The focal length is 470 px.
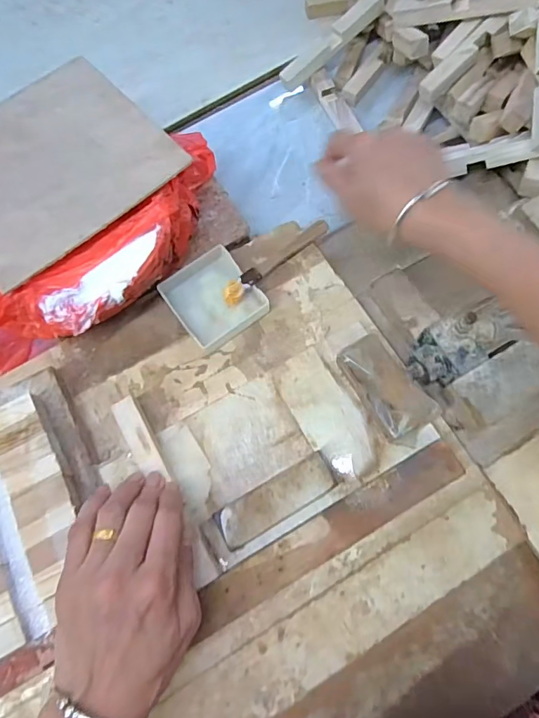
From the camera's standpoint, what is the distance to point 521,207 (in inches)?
16.28

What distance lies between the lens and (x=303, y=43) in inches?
22.71

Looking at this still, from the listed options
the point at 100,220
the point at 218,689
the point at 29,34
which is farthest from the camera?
the point at 29,34

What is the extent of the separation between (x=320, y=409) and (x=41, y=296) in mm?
235

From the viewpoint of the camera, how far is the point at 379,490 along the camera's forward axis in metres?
0.353

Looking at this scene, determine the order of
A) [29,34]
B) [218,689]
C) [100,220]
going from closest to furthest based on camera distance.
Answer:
[218,689], [100,220], [29,34]

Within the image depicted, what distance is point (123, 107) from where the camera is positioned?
41.1 centimetres

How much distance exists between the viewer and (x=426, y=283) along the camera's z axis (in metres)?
0.420

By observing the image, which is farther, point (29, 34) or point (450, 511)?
point (29, 34)

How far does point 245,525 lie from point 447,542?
0.497 ft

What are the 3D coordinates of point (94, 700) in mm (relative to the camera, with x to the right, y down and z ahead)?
(-94, 184, 262)

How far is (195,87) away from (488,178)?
35.4cm

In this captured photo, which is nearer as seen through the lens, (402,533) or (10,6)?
(402,533)

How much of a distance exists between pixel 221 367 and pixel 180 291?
7.7cm

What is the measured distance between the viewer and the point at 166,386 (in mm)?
402

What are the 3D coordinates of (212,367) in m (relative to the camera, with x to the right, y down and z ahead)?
(-0.049, 0.006, 0.406)

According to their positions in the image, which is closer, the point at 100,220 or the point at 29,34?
the point at 100,220

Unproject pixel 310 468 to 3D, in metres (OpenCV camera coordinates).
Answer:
(0.030, 0.081, 0.359)

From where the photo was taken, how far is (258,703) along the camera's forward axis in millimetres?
332

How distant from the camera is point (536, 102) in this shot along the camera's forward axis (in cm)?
40.6

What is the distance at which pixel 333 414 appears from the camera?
1.266 feet

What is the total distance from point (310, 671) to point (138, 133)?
441mm

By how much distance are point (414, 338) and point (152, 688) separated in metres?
0.303
